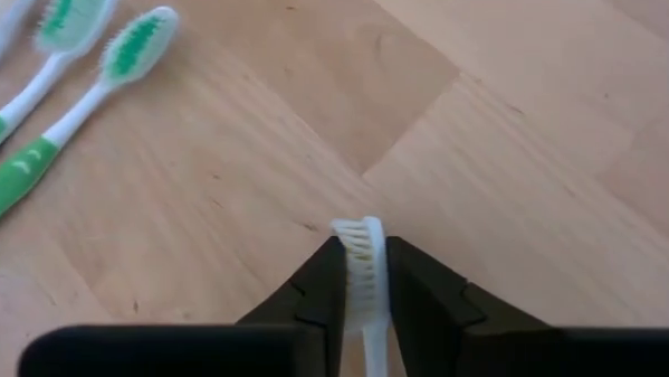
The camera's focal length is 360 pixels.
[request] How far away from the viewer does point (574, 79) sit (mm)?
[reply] approx. 106mm
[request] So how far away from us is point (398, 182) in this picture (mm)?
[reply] approx. 110mm
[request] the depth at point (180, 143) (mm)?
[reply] approx. 121mm
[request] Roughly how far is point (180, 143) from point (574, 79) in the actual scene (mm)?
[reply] approx. 125mm
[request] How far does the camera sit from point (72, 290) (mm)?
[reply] approx. 119mm
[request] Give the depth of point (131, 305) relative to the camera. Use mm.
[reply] approx. 116mm
